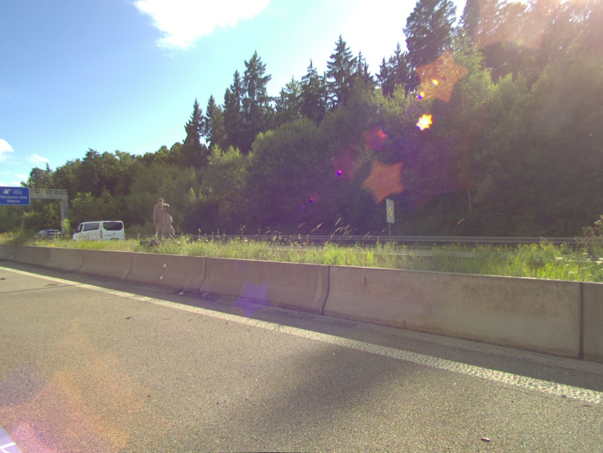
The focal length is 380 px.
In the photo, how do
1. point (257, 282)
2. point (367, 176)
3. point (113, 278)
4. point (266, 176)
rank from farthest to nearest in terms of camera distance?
point (266, 176)
point (367, 176)
point (113, 278)
point (257, 282)

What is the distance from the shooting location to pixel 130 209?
54774 millimetres

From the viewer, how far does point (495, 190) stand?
27.4m

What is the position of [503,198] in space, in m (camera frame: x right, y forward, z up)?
(12.62, 24.53, 1.71)

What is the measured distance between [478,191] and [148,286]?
2126 centimetres

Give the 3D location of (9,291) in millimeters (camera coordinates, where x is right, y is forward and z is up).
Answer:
(-7396, 9047, -1603)

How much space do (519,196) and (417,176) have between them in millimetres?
6111

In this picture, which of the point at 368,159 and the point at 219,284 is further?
the point at 368,159

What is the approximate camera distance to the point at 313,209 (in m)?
32.2

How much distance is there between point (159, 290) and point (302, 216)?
2347 centimetres

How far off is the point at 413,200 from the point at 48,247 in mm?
25401

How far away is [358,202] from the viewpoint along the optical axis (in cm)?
3004

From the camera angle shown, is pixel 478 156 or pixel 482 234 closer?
pixel 478 156

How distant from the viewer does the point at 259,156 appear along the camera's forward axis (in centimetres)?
3675

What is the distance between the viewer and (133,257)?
1107 centimetres

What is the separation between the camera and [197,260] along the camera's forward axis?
900cm

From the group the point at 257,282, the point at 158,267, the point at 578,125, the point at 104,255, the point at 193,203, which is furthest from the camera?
the point at 193,203

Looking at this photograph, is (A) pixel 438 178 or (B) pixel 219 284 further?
(A) pixel 438 178

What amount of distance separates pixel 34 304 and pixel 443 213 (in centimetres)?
2732

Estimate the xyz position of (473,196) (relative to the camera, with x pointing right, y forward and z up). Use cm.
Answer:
(1224, 2781, 212)

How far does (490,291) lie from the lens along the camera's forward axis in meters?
5.12

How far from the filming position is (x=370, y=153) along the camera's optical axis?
30.4 metres

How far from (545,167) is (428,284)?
26414mm
